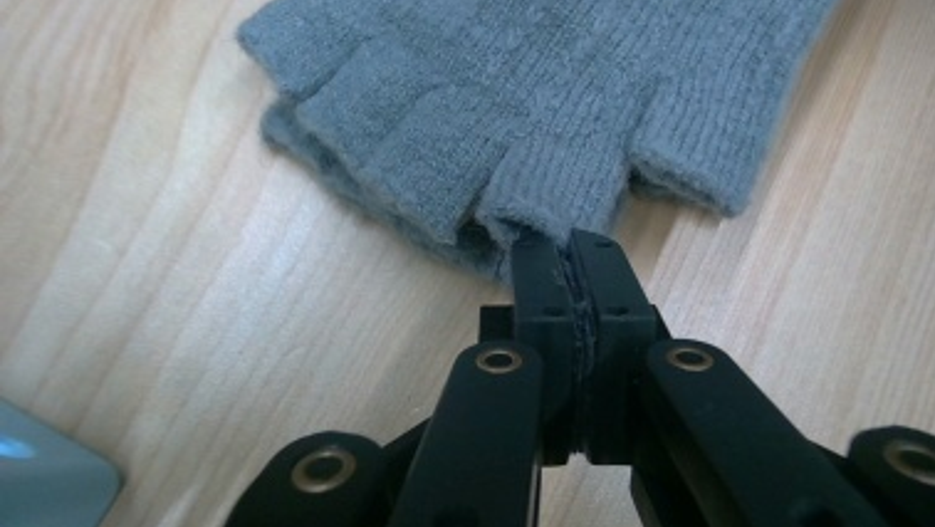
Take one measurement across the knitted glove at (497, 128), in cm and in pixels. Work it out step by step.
Actual span ≈ 12.6 cm
Edges: (265, 128), (772, 128)
Apparent span = 772 − 265 = 507 px
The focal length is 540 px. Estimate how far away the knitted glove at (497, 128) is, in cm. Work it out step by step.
Distance from the camera = focal length × actual span / apparent span = 540 × 12.6 / 507 = 13.4 cm
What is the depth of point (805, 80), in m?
0.15
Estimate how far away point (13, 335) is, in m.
0.12
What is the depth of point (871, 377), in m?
0.14
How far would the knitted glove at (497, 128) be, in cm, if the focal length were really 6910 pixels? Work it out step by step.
Distance from the camera = focal length × actual span / apparent span = 6910 × 12.6 / 507 = 171.7 cm
